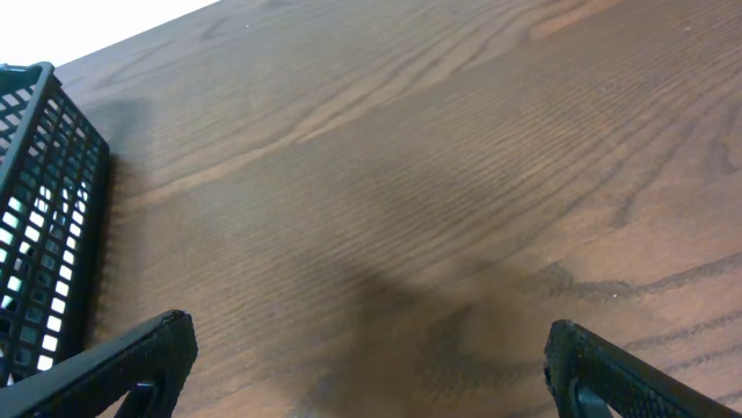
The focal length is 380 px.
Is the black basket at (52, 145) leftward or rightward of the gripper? It's left for the black basket at (52, 145).
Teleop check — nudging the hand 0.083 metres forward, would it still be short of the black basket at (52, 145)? Yes.
